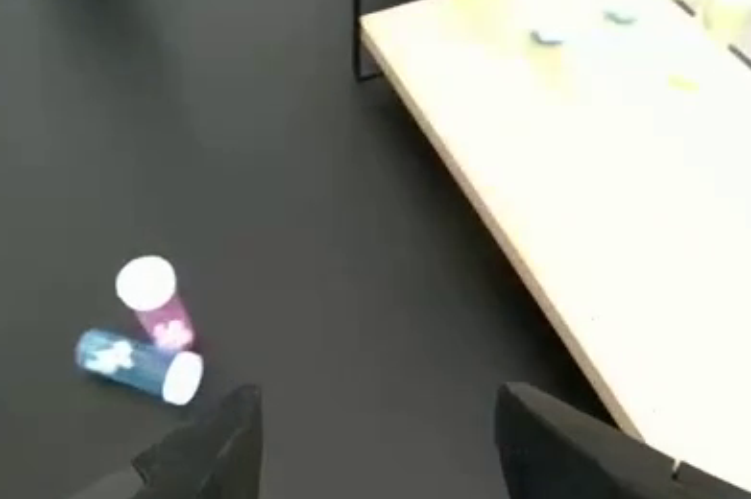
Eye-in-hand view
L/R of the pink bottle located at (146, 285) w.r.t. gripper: left
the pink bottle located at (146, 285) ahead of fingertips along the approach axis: 179 mm
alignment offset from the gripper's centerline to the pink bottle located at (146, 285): 91 mm to the left, then 40 mm down
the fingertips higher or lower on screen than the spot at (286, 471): higher
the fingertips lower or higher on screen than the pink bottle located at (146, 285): lower
